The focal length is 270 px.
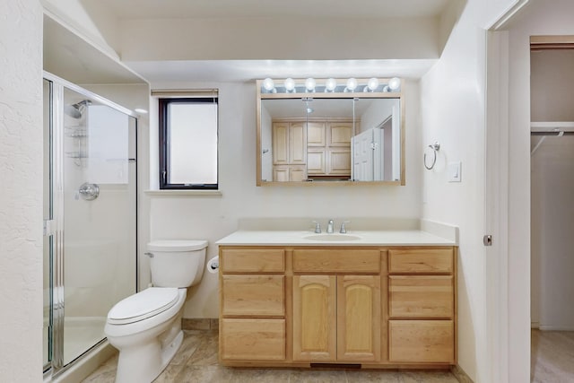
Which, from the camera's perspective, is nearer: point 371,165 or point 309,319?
point 309,319

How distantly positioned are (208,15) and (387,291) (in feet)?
6.92

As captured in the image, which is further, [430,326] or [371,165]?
[371,165]

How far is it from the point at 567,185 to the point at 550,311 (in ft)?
3.22

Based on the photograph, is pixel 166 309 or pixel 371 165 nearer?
pixel 166 309

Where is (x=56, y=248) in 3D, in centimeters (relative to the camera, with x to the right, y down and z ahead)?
(-137, 34, 162)

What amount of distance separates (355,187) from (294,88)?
0.92 metres

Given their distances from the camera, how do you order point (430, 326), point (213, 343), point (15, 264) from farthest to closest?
point (213, 343), point (430, 326), point (15, 264)

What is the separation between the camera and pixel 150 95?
2256mm

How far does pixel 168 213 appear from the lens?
2240mm

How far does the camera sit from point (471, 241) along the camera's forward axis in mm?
1490

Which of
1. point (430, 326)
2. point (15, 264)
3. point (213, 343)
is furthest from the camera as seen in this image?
point (213, 343)

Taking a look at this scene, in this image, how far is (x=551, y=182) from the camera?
2076mm

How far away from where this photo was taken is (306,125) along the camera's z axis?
2.12m

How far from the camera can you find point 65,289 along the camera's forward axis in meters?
1.73

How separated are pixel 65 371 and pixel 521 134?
2.83 metres

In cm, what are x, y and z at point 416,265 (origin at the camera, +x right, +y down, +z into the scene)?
(78, 44, 164)

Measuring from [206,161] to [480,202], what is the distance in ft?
6.51

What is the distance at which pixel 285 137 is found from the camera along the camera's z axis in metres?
2.15

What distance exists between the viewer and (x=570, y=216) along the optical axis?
2.07 meters

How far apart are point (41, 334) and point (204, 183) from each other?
1408 mm

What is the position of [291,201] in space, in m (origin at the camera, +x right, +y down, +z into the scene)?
(0.04, 0.08, 2.21)

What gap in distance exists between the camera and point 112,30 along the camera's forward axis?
1.79m
